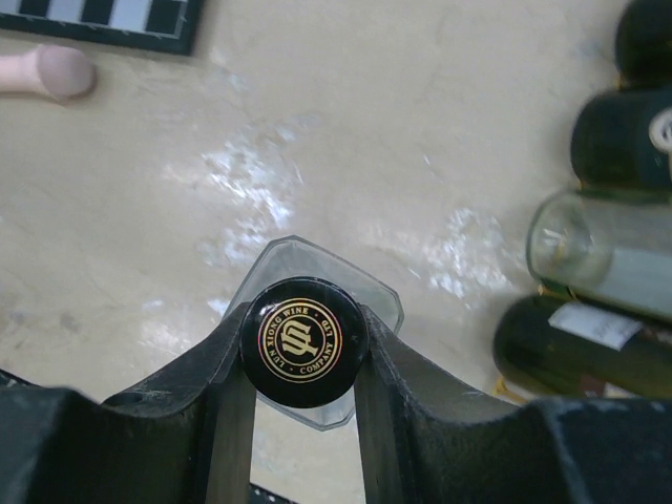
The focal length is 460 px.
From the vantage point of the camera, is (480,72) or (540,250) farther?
(480,72)

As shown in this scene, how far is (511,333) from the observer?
1.104 ft

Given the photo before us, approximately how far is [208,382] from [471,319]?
340 mm

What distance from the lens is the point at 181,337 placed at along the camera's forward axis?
0.420 metres

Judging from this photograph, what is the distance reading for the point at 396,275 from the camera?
1.318 ft

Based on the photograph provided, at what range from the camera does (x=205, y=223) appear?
0.425 meters

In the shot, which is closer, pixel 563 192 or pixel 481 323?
pixel 563 192

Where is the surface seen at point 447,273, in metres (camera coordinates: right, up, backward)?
(0.095, -0.019, -0.397)

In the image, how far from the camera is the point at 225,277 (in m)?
0.419

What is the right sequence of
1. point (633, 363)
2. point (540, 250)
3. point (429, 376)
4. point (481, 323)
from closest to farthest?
point (429, 376)
point (633, 363)
point (540, 250)
point (481, 323)

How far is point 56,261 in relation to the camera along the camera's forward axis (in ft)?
1.443

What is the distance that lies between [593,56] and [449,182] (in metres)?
0.159

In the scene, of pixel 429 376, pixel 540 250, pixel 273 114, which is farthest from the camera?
pixel 273 114

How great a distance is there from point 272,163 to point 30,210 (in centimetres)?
25.8

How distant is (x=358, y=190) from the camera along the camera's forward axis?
0.411 meters

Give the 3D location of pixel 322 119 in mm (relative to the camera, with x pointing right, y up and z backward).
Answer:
(-13, 122, -420)

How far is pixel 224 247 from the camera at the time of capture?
42.2 centimetres

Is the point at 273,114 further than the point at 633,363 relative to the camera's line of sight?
Yes

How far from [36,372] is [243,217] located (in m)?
0.262

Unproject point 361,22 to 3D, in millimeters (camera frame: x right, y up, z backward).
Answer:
(23, 211, -422)

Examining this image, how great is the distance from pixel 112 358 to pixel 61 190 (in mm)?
178

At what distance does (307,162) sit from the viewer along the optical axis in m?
0.418

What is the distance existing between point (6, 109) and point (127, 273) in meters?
0.225
